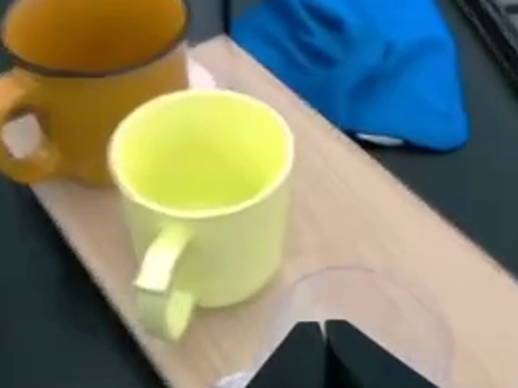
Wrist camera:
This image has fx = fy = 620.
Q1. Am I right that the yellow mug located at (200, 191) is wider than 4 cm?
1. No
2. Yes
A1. 2. Yes

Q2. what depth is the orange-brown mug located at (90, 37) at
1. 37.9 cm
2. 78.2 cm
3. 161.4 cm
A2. 1. 37.9 cm

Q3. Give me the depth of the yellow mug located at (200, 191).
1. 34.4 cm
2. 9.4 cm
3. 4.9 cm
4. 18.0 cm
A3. 1. 34.4 cm

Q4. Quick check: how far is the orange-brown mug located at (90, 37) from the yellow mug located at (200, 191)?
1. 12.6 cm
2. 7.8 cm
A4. 1. 12.6 cm

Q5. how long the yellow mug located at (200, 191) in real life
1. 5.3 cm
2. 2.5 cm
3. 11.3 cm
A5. 3. 11.3 cm

